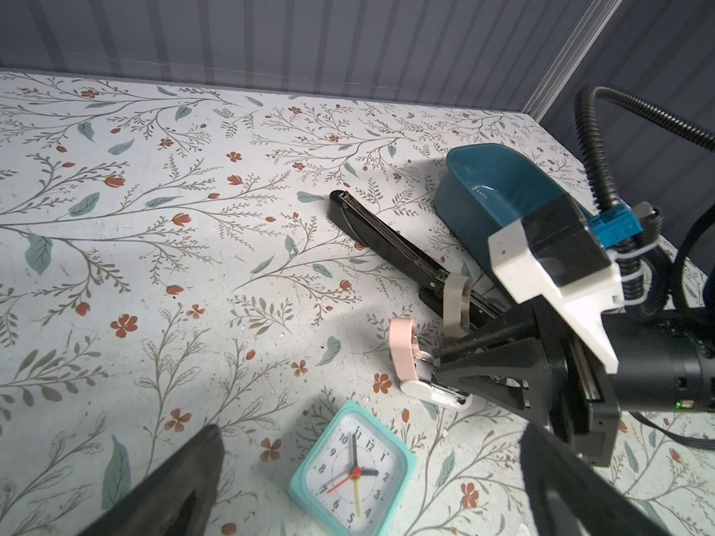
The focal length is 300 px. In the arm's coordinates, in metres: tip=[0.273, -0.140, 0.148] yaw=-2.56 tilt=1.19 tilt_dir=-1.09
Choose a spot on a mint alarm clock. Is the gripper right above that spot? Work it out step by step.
Mint alarm clock: at (352, 469)
Spot straight below the gripper: (318, 491)
Gap right in the image ≈ 0.020 m
Gap up in the image ≈ 0.010 m
Image right, in the arm's axes = (cos(yaw), sin(yaw)) = (cos(-2.56), sin(-2.56)) = (-0.836, -0.549)
Image up, in the arm's axes = (-sin(yaw), cos(yaw)) = (0.549, -0.836)
Move = gap right × image right + gap up × image up = 0.020 × (-0.836, -0.549) + 0.010 × (0.549, -0.836) = (-0.011, -0.019) m
Target = tip + move = (0.273, -0.140) + (-0.011, -0.019) = (0.262, -0.159) m
Length of the move = √((-0.011)² + (-0.019)²) = 0.022 m
Lined up (within 0.02 m)? 0.022 ≥ 0.02, so no
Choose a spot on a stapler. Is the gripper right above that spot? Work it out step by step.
Stapler: at (403, 343)
Spot straight below the gripper: (318, 491)
Gap right in the image ≈ 0.047 m
Gap up in the image ≈ 0.077 m
Image right, in the arm's axes = (cos(yaw), sin(yaw)) = (cos(-2.56), sin(-2.56)) = (-0.836, -0.549)
Image up, in the arm's axes = (-sin(yaw), cos(yaw)) = (0.549, -0.836)
Move = gap right × image right + gap up × image up = 0.047 × (-0.836, -0.549) + 0.077 × (0.549, -0.836) = (0.003, -0.090) m
Target = tip + move = (0.273, -0.140) + (0.003, -0.090) = (0.276, -0.230) m
Length of the move = √(0.003² + (-0.090)²) = 0.090 m
Lined up (within 0.02 m)? 0.090 ≥ 0.02, so no
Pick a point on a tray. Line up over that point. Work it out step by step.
Tray: at (457, 204)
Spot straight below the gripper: (318, 491)
Gap right in the image ≈ 0.136 m
Gap up in the image ≈ 0.267 m
Image right, in the arm's axes = (cos(yaw), sin(yaw)) = (cos(-2.56), sin(-2.56)) = (-0.836, -0.549)
Image up, in the arm's axes = (-sin(yaw), cos(yaw)) = (0.549, -0.836)
Move = gap right × image right + gap up × image up = 0.136 × (-0.836, -0.549) + 0.267 × (0.549, -0.836) = (0.033, -0.298) m
Target = tip + move = (0.273, -0.140) + (0.033, -0.298) = (0.306, -0.438) m
Length of the move = √(0.033² + (-0.298)²) = 0.300 m
Already lined up (within 0.02 m)? 0.300 ≥ 0.02, so no
